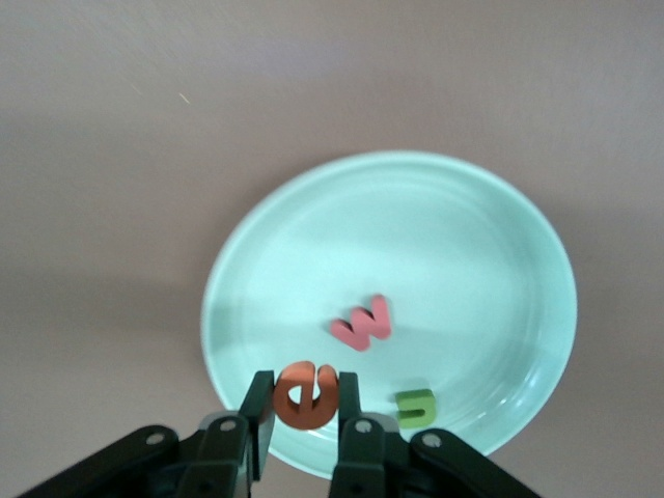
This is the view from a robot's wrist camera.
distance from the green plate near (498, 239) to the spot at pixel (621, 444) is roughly 7.2 inches
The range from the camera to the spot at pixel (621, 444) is 10.6 inches.
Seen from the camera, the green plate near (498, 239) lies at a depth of 8.5 inches.
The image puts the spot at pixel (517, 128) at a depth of 8.1 inches.
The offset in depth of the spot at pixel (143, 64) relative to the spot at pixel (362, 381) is -2.1 inches.
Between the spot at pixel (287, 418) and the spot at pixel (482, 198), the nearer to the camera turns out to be the spot at pixel (287, 418).
